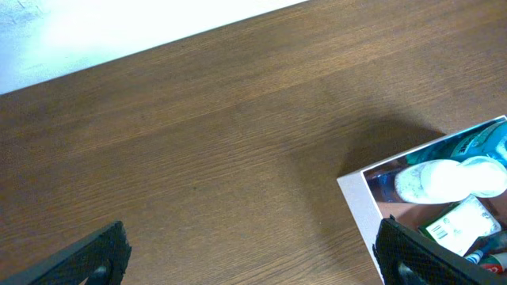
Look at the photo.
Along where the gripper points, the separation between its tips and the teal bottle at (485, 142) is 18.6 centimetres.
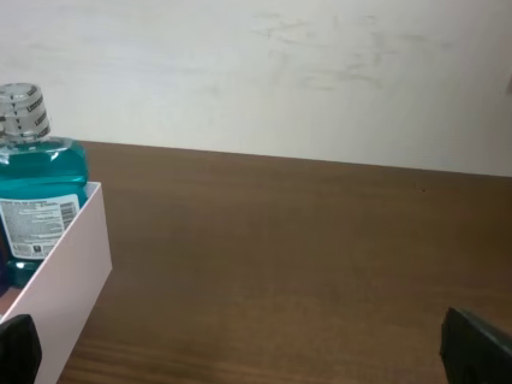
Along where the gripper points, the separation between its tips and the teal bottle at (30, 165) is 18.8 centimetres.
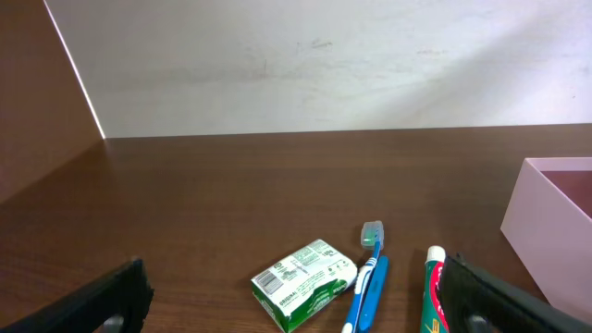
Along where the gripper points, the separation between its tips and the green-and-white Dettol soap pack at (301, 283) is 11.6 centimetres.
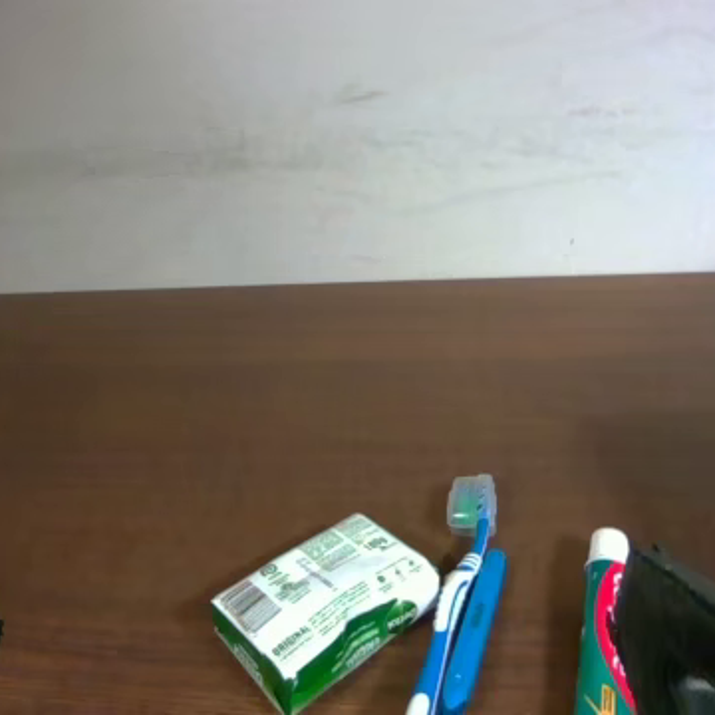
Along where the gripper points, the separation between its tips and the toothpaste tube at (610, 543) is 15.5 centimetres.
